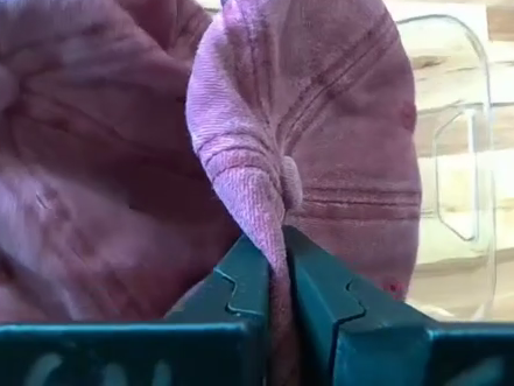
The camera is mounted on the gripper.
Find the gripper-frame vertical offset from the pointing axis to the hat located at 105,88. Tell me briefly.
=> 41 mm up in the wrist view.
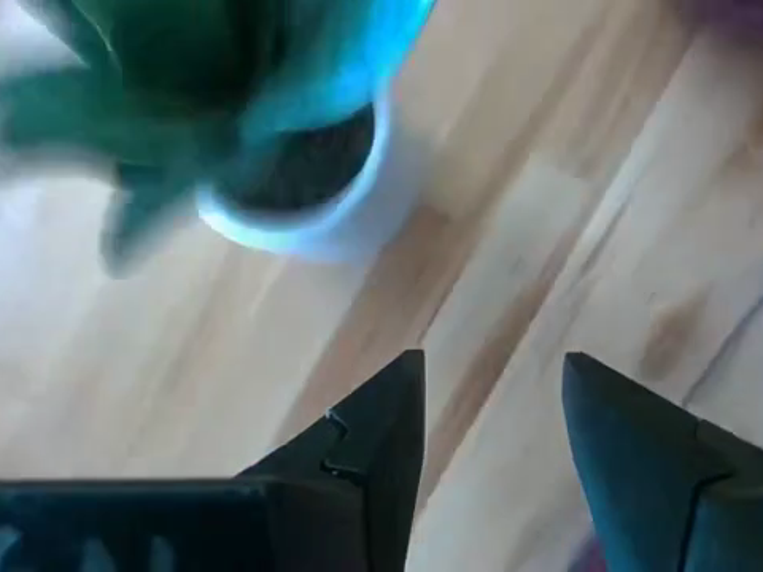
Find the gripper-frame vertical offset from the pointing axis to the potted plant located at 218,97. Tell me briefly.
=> 57 mm up in the wrist view.
